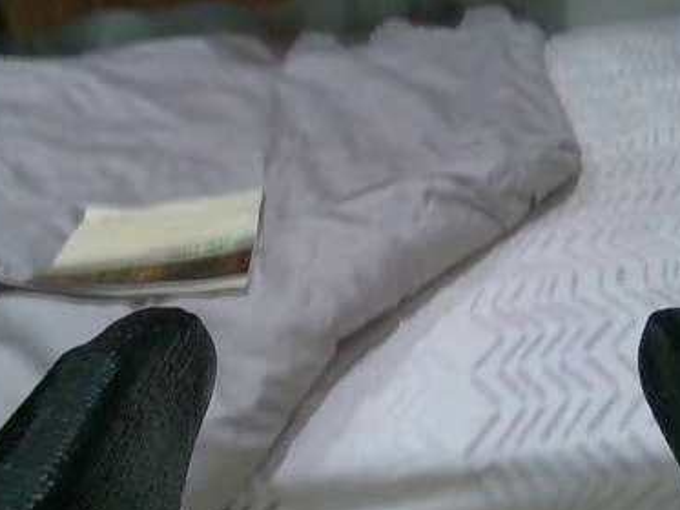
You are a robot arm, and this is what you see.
Query: Can you tell me which is farther away, the point at column 560, row 77 or the point at column 307, row 499? Return JSON.
Result: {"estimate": "point at column 560, row 77"}
Query: Could you work out the distance between the point at column 285, row 206 and the point at column 513, row 492 in inches? Return JSON.
Result: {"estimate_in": 15.4}
Query: Depth reading at the point at column 513, row 492 in inches? Return JSON.
Result: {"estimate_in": 18.4}
Query: I'm trying to figure out if the point at column 294, row 288 or the point at column 93, row 203 is closer to the camera. Which? Return JSON.
Result: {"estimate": "point at column 294, row 288"}
Query: Less than 15 inches between the lens and the point at column 64, row 155? Return JSON.
Result: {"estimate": false}
